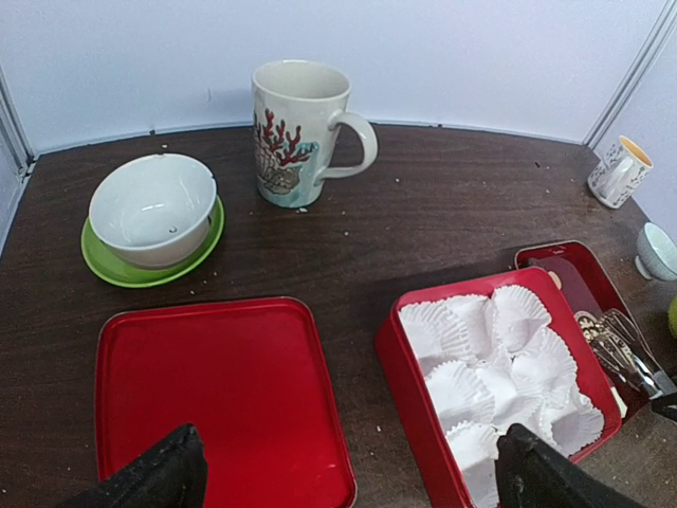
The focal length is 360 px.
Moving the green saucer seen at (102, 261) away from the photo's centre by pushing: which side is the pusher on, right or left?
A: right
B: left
A: right

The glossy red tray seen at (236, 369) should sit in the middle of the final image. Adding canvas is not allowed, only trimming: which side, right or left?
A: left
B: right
B: right

